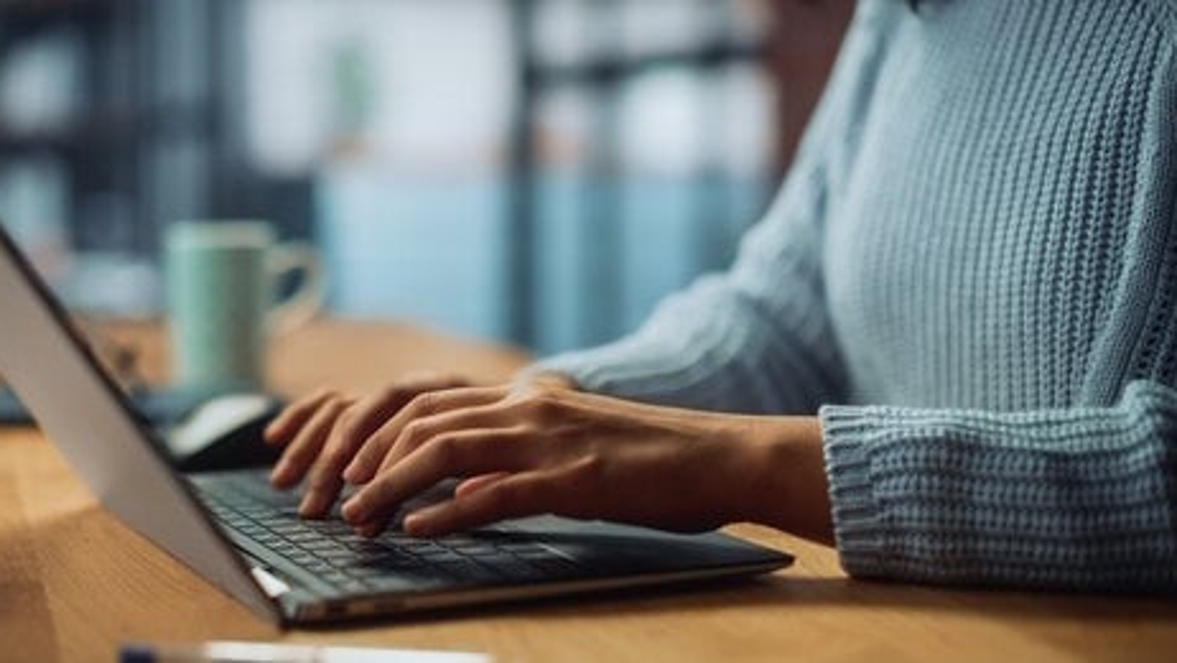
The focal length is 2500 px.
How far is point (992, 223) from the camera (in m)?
1.19
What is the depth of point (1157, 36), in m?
1.12
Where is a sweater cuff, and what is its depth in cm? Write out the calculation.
Location: (854, 488)
Edges: (841, 406), (864, 575)
Apparent size = sqrt((864 - 841)^2 + (575 - 406)^2) = 171 px
Real size ≈ 6.7 cm
Distance from the camera = focal length * real size / apparent size = 2500 * 6.7 / 171 = 98.0 cm
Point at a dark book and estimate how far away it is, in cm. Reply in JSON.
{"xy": [16, 414], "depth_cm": 145.0}
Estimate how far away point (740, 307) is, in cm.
138.4
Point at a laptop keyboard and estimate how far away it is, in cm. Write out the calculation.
Location: (360, 554)
Edges: (202, 498), (569, 575)
Apparent size = sqrt((569 - 202)^2 + (575 - 498)^2) = 375 px
Real size ≈ 14.9 cm
Distance from the camera = focal length * real size / apparent size = 2500 * 14.9 / 375 = 99.3 cm
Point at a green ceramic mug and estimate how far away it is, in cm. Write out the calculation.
Location: (233, 299)
Edges: (194, 383), (268, 223)
Apparent size = sqrt((268 - 194)^2 + (383 - 223)^2) = 176 px
Real size ≈ 11.3 cm
Distance from the camera = focal length * real size / apparent size = 2500 * 11.3 / 176 = 160.5 cm
